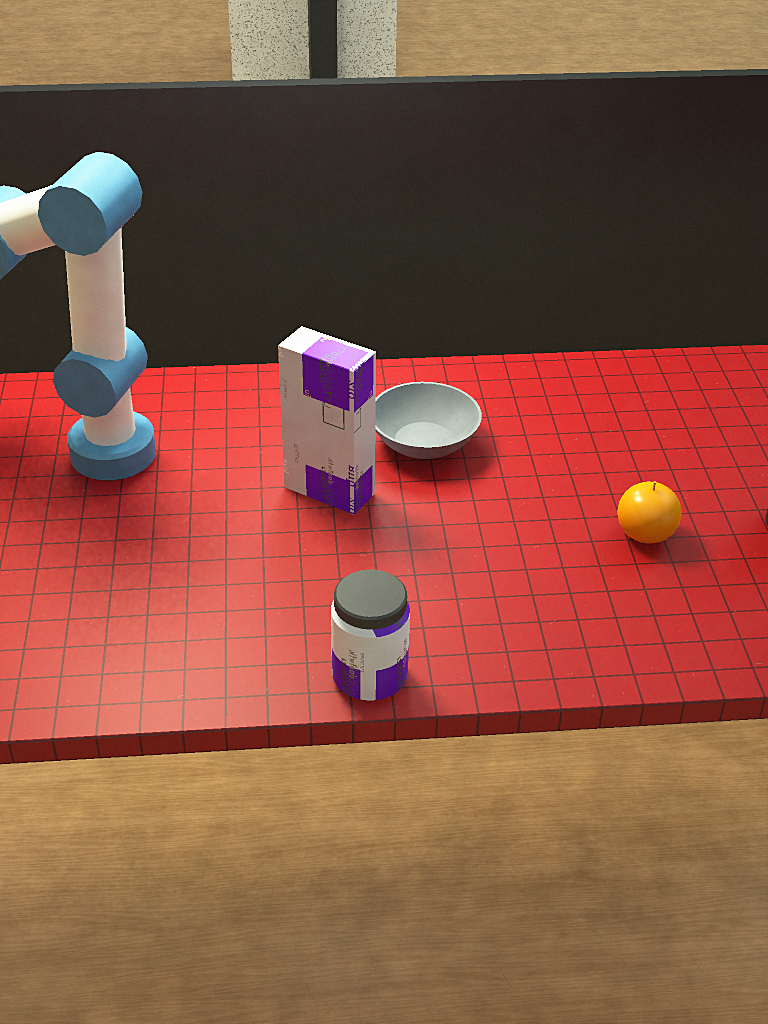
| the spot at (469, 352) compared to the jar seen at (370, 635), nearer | The jar seen at (370, 635). |
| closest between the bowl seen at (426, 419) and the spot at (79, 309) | The spot at (79, 309). |
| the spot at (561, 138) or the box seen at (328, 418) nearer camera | The box seen at (328, 418). |
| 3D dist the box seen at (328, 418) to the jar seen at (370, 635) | 0.28 meters. |
